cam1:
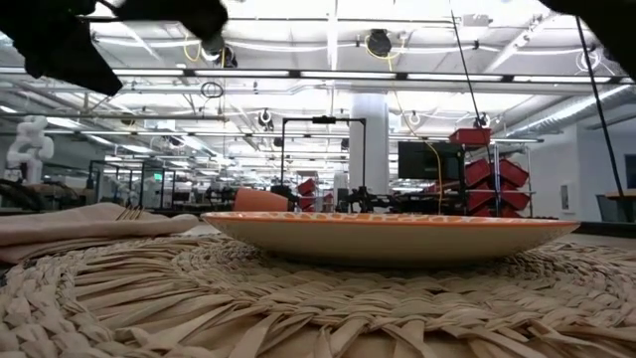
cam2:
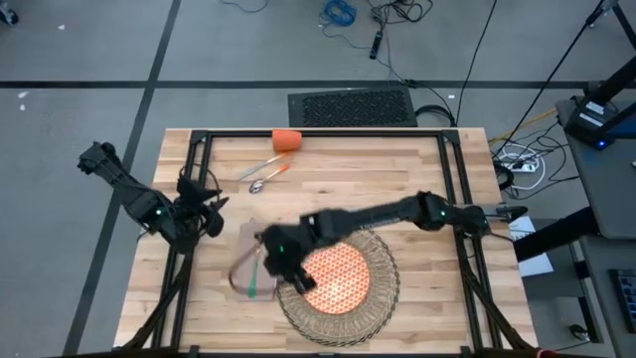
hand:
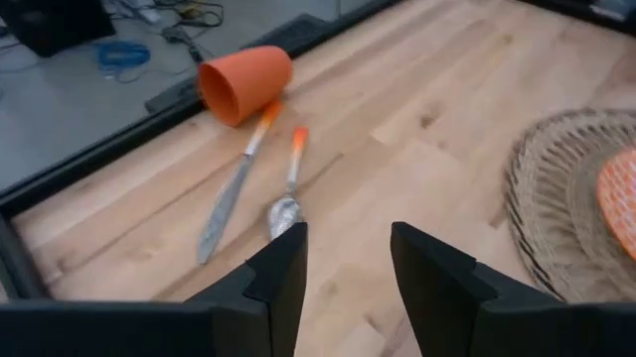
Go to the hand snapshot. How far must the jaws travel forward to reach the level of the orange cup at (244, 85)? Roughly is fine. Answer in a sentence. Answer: The orange cup at (244, 85) is 0.29 meters ahead.
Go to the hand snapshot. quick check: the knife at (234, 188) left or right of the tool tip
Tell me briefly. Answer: Easy: left.
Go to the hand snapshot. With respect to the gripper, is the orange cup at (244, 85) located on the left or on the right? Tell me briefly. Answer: Left.
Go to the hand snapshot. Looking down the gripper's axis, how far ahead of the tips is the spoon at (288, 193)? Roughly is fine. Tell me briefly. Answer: 0.22 meters from the fingertips.
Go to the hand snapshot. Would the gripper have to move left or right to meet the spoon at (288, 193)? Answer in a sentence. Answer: Pretty sure it's left.
